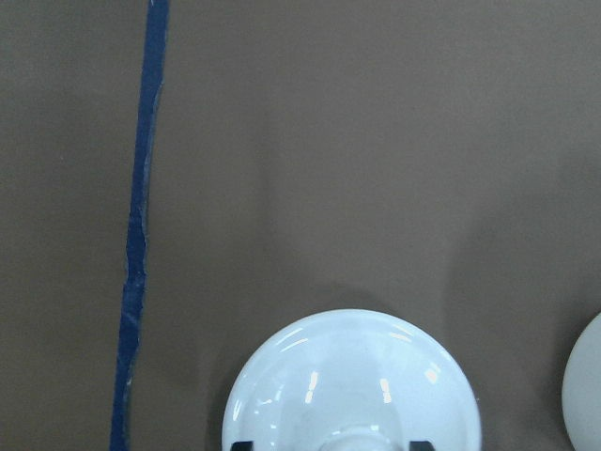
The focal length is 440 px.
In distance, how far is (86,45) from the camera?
0.645ft

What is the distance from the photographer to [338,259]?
0.200m

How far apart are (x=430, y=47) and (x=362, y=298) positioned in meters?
0.121

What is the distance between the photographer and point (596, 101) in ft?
0.681

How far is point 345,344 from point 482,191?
96mm

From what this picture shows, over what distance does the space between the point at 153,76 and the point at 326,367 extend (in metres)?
0.151

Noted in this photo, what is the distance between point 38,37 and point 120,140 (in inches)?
2.34

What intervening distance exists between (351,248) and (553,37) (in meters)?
0.140

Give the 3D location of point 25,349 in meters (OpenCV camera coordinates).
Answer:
(-0.122, 0.055, 0.193)

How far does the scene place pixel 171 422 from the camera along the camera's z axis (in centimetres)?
19.5

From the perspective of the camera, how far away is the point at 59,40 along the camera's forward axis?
0.643 feet

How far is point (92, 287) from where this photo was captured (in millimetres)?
195

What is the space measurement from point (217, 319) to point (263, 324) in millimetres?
21

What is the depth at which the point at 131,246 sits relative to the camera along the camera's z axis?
0.196 m

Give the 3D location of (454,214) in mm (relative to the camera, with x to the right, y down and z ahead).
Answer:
(72, -6, 203)

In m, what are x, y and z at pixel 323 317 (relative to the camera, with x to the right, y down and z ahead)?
(0.010, 0.039, 0.189)

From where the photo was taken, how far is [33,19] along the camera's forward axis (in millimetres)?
196

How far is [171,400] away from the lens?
7.70 inches
